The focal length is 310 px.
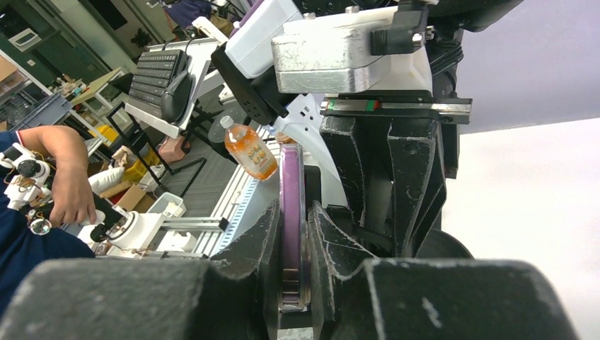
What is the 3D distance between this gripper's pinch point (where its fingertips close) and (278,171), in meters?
0.711

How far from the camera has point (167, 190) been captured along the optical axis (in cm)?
273.0

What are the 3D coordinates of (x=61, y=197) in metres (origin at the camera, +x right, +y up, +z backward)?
(-0.568, -0.065, -0.728)

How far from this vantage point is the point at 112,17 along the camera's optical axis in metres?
4.489

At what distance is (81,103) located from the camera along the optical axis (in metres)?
3.846

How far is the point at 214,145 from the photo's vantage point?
5.366ft

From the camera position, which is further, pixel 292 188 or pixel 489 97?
pixel 489 97

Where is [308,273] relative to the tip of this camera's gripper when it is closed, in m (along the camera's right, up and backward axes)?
(0.005, -0.021, 0.037)

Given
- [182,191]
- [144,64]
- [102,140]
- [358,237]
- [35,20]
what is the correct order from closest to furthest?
[358,237] < [144,64] < [182,191] < [102,140] < [35,20]

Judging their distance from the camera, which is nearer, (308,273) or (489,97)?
(308,273)

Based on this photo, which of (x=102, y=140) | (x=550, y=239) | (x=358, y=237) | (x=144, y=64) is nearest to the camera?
(x=358, y=237)

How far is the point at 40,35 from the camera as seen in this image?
4.270 m

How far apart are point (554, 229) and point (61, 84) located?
216.79 inches

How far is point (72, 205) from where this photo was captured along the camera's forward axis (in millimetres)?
741

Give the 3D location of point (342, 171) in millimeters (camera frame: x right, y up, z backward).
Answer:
(27, 0, -192)

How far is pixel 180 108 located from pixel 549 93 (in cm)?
70.8

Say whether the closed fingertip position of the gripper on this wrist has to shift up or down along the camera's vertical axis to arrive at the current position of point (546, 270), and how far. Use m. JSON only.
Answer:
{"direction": "down", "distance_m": 0.124}

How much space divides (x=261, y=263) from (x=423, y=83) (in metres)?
0.124

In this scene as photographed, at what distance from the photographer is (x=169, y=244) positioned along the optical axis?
34.02 inches

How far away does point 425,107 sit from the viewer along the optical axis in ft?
0.517

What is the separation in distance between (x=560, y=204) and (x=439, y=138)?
46.6 cm

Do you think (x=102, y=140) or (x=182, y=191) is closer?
(x=182, y=191)

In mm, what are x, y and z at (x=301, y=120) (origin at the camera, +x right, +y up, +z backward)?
(5, 72, -437)

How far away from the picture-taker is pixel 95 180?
2444mm

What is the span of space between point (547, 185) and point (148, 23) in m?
5.275

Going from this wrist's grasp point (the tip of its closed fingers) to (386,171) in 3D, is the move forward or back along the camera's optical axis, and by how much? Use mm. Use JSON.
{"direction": "forward", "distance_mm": 38}

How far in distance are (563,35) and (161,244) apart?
3.354ft
